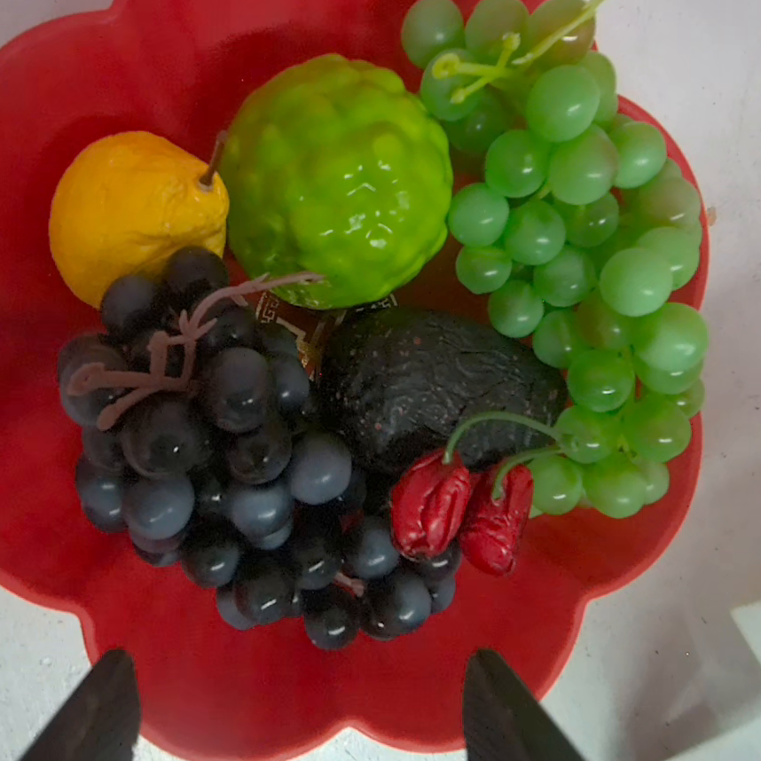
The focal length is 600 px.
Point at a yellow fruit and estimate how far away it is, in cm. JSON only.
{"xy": [130, 206], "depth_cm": 16.1}
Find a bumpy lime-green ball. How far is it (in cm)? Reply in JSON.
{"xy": [337, 168], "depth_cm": 16.3}
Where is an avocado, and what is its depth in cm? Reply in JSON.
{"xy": [420, 368], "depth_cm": 18.1}
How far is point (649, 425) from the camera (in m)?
0.188
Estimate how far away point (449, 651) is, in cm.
20.3
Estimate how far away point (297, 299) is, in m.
0.181
